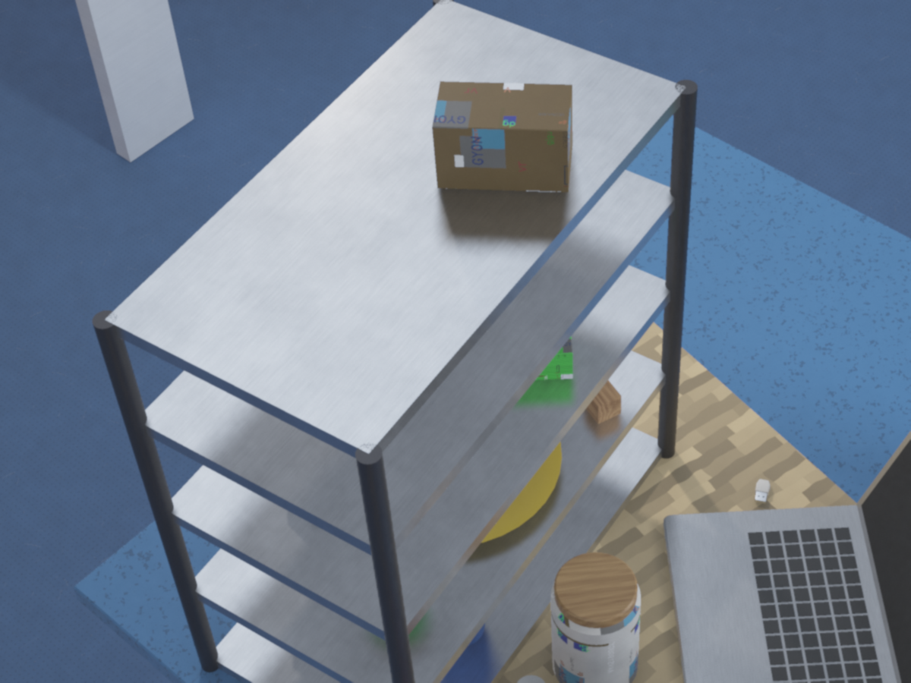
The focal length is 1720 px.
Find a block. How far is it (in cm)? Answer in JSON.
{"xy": [605, 404], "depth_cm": 182.0}
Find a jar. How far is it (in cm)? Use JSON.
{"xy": [595, 620], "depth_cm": 167.3}
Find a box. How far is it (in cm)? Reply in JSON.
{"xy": [503, 136], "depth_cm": 146.2}
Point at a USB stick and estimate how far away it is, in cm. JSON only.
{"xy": [762, 491], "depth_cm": 194.0}
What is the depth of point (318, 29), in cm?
393.9
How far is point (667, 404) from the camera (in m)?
1.916
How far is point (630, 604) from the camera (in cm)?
168.3
